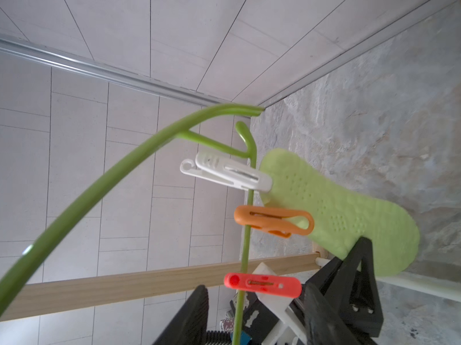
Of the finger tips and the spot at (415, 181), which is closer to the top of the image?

The spot at (415, 181) is nearer the top of the image than the finger tips.

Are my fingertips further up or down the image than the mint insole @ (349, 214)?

The fingertips are further down in the image.

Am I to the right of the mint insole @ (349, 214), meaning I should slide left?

No

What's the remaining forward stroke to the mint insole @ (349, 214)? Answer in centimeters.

About 9.6 cm, forward only.

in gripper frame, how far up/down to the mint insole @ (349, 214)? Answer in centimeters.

Move 2.4 cm down.

